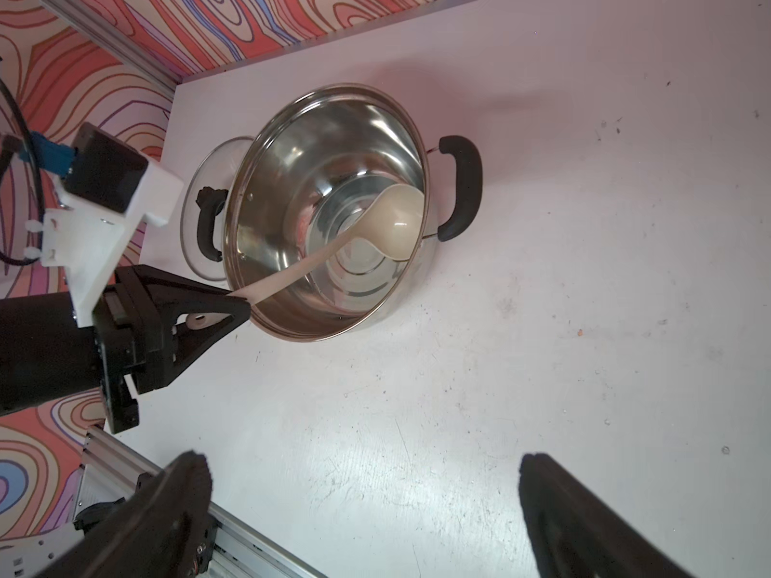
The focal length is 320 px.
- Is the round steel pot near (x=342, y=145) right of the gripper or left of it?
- Left
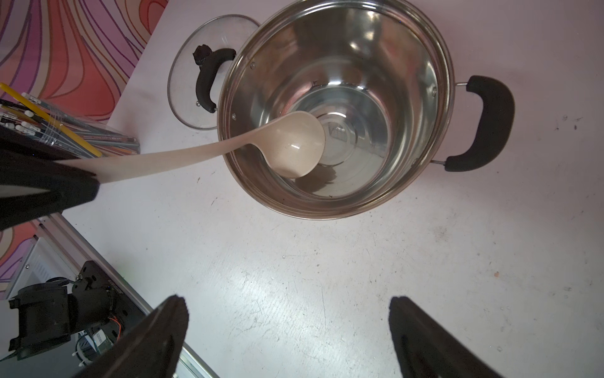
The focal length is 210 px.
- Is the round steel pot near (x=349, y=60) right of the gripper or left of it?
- Right
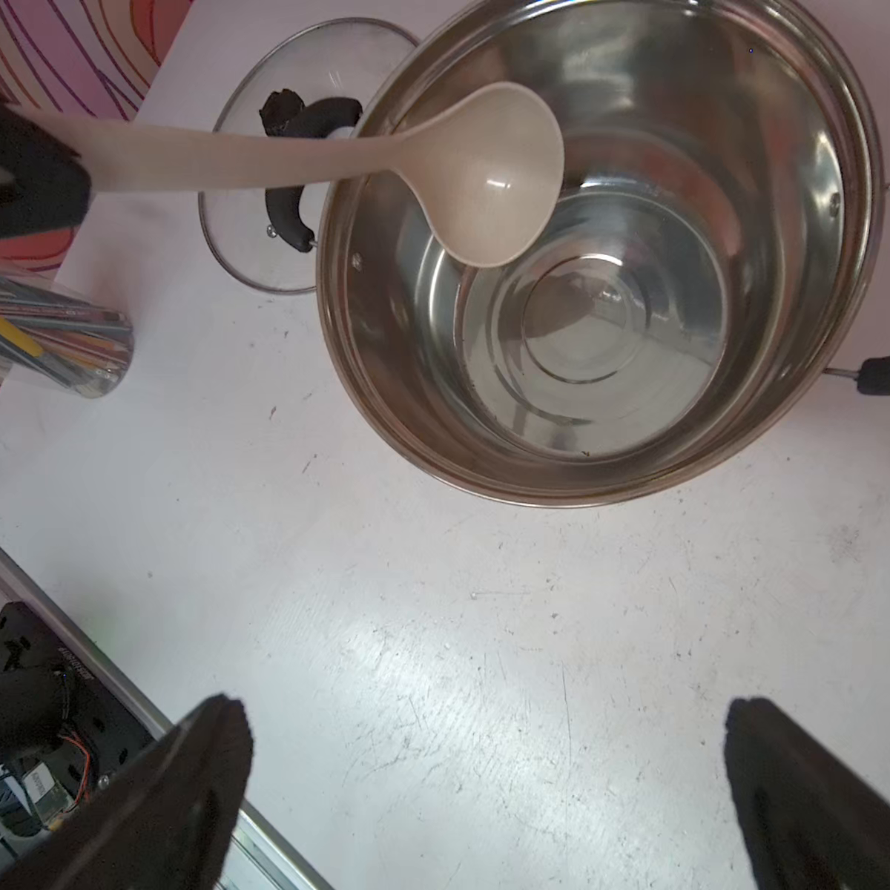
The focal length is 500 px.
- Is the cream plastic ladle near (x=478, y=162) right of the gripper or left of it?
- Left
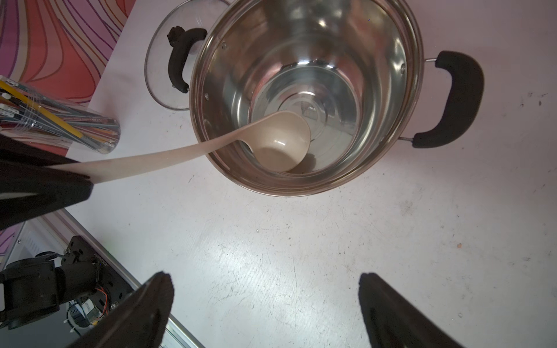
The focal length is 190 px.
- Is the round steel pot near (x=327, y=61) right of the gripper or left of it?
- Right
